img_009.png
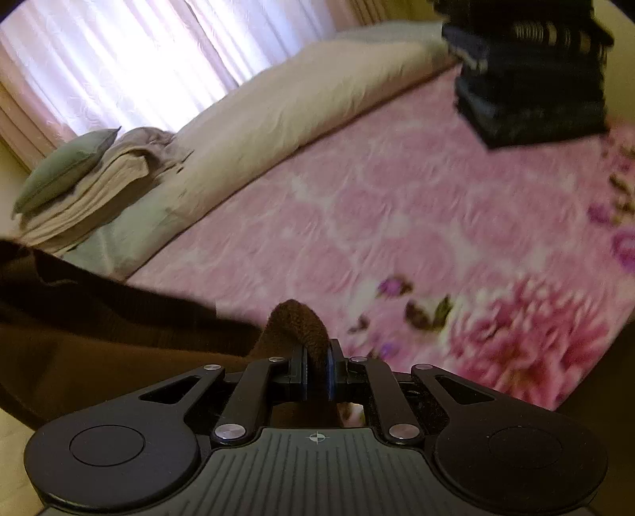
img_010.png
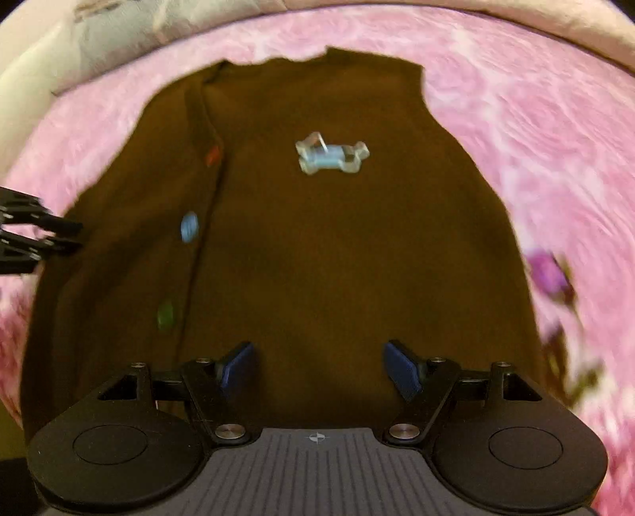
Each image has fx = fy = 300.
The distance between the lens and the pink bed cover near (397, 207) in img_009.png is 50.6 centimeters.
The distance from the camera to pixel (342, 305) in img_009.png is 45.2 centimeters.
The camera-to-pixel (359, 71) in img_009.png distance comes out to 67.7 centimeters.
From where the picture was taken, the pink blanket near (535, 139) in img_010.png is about 18.5 centimeters away.
